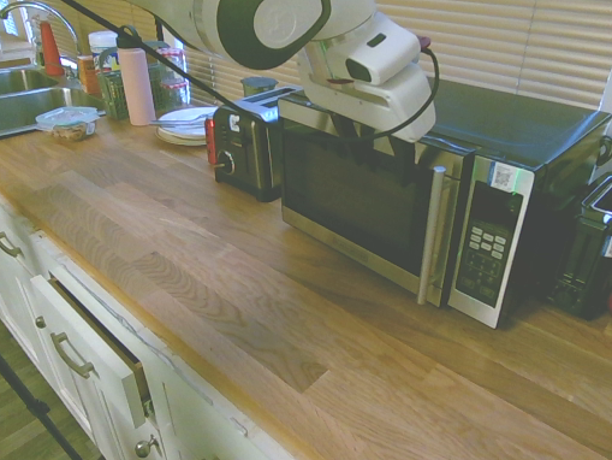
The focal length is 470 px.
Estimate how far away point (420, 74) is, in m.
0.472
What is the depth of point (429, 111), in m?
0.491
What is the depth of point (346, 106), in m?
0.566
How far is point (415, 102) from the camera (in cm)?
47.6
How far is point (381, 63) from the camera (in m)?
0.450
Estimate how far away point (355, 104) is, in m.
0.547
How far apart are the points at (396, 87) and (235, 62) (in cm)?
15.7
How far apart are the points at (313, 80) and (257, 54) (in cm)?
18.9
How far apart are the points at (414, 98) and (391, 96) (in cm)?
2.4
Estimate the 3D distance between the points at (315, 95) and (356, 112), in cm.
7.9
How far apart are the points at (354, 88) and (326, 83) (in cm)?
5.4
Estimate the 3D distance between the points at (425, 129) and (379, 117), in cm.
5.6
